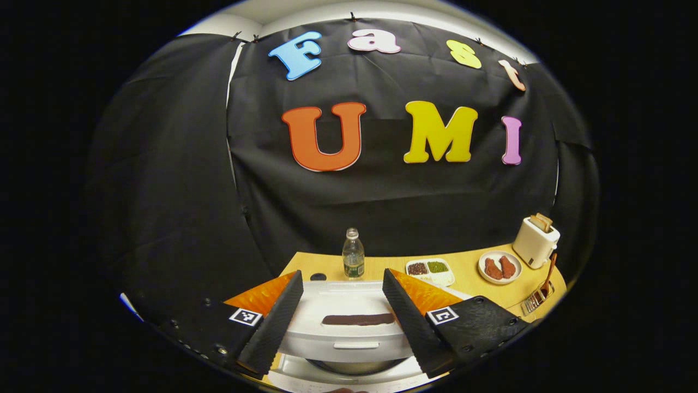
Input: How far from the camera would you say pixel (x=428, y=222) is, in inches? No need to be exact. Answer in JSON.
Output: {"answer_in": 28}
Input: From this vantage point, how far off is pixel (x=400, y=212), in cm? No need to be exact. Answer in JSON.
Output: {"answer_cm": 69}
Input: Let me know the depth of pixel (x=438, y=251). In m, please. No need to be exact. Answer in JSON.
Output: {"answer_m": 0.75}
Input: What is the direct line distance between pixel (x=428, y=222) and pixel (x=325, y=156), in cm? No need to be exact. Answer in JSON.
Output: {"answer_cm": 53}
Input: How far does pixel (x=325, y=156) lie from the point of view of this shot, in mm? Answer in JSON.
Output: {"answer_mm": 614}
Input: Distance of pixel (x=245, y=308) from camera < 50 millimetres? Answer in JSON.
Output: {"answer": false}
